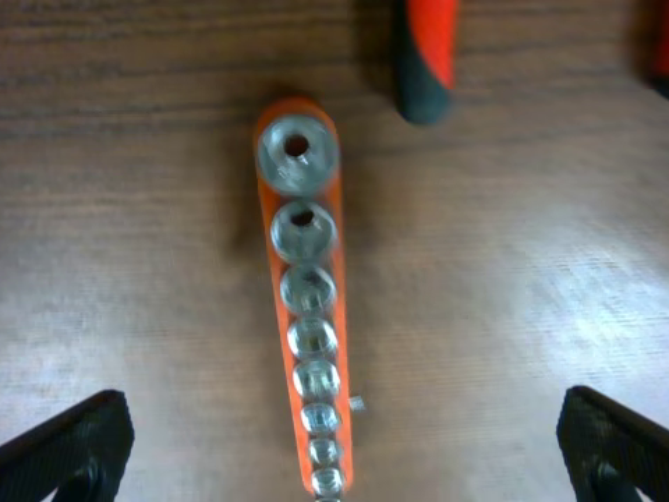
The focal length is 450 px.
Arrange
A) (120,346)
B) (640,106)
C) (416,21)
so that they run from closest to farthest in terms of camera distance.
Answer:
(416,21) → (640,106) → (120,346)

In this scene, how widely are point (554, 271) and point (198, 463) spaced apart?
0.419 ft

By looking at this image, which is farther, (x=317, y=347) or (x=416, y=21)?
(x=317, y=347)

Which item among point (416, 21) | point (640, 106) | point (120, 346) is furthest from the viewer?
point (120, 346)

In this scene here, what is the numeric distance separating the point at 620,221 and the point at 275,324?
0.10 m

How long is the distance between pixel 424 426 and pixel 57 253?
120 mm

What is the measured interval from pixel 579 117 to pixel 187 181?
0.315 feet

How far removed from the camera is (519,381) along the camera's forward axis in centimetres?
14.3

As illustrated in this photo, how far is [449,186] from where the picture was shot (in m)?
0.11

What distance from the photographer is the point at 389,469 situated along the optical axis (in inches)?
6.17

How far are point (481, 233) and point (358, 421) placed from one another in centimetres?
7.3

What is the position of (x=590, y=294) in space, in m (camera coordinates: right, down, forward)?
(0.075, 0.013, 0.130)

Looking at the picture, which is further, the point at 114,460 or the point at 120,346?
the point at 120,346

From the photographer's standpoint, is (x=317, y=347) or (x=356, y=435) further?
(x=356, y=435)

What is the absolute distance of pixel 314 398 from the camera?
121mm

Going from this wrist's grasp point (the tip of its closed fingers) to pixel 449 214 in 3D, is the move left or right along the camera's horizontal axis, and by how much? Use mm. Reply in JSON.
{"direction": "right", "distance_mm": 28}

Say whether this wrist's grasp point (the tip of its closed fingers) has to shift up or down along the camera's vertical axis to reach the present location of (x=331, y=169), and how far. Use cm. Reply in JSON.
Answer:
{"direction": "up", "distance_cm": 5.1}

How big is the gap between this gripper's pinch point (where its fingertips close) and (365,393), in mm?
48

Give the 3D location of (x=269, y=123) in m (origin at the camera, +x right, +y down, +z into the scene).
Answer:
(-0.013, -0.026, 0.091)

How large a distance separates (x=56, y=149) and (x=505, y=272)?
11.7 cm

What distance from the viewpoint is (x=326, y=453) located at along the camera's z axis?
0.13 m

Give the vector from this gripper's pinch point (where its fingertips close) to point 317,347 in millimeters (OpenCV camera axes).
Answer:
(-6, -10, 19)

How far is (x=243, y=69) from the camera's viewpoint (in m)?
0.10

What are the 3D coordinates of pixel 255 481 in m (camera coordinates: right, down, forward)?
(-0.027, 0.080, 0.156)

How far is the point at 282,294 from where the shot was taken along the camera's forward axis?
10.8cm

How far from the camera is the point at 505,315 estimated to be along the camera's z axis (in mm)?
131

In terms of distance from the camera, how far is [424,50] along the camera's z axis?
0.09 meters
